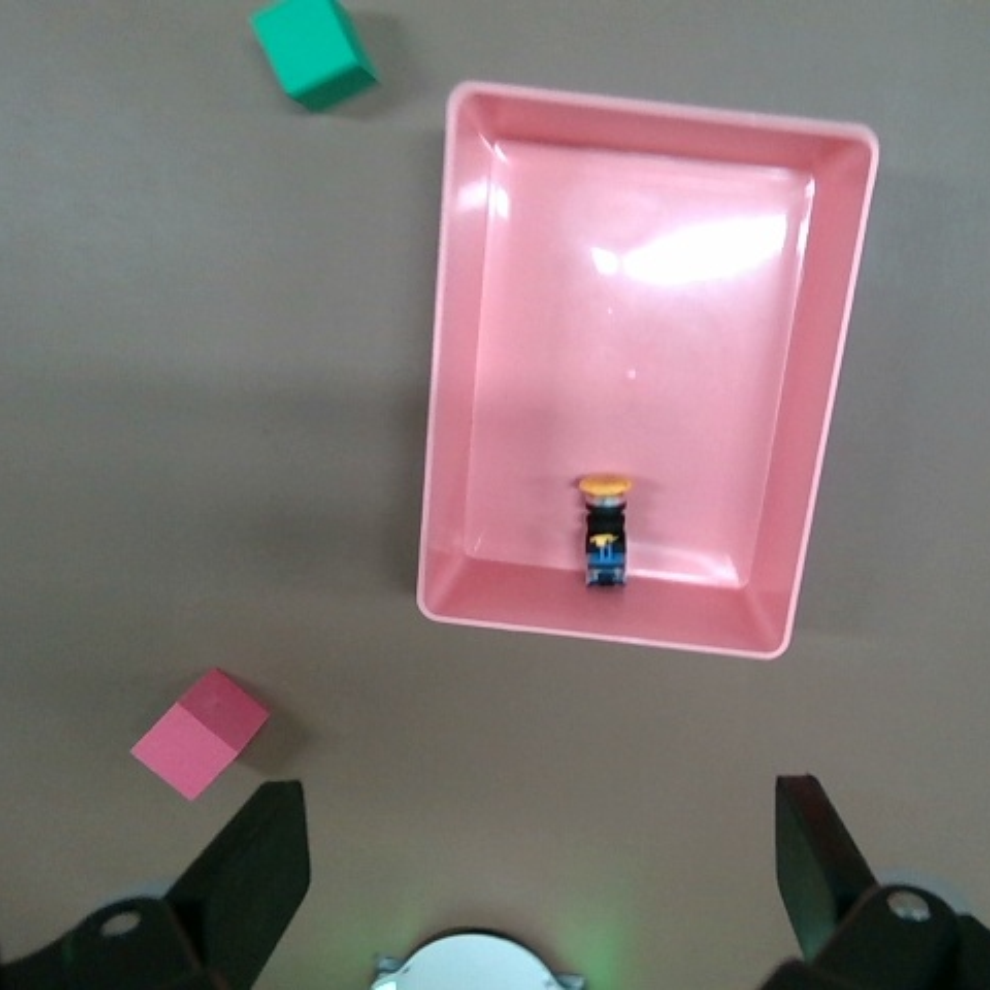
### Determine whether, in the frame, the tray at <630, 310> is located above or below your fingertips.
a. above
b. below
a. above

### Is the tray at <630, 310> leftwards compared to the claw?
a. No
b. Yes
a. No

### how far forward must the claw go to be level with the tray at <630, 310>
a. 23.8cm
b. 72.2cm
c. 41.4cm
c. 41.4cm

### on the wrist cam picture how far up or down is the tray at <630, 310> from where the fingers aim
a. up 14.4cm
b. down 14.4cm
a. up 14.4cm

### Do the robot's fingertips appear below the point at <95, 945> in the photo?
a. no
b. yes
a. no

